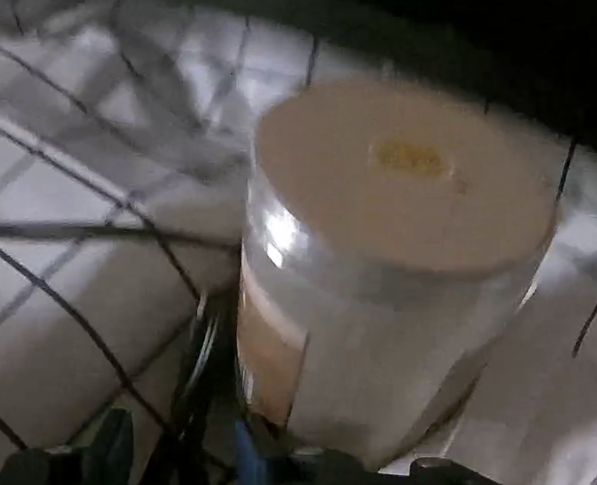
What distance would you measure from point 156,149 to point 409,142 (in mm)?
127

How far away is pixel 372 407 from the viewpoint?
0.454 feet

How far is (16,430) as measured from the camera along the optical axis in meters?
0.14

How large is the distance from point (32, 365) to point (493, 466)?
127mm

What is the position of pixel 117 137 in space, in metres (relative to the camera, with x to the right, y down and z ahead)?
(-0.071, -0.043, 0.219)

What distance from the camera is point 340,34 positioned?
204 millimetres

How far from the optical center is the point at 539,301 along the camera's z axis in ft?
0.74

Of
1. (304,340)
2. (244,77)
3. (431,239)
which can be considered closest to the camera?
(431,239)

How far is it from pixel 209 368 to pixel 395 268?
0.286 ft

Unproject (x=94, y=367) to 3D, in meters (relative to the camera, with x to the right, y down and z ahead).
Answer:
(-0.060, 0.037, 0.160)

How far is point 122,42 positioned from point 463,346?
272mm

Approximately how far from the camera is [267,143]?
0.402 ft

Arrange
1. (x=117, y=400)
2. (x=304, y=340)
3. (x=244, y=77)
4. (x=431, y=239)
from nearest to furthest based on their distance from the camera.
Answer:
1. (x=431, y=239)
2. (x=304, y=340)
3. (x=117, y=400)
4. (x=244, y=77)

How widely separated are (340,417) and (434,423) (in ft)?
0.09

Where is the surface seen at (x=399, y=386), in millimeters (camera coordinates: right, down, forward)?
(25, 33, 133)

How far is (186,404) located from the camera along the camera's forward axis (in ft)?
0.54

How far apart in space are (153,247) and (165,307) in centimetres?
2.0

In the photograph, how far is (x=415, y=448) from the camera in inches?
6.08

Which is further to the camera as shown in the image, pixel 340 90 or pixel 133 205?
pixel 133 205

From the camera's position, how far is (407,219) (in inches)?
4.32

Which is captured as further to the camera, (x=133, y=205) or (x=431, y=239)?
(x=133, y=205)

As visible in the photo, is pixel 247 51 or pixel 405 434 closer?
pixel 405 434

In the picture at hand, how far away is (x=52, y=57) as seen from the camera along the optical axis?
0.30 meters
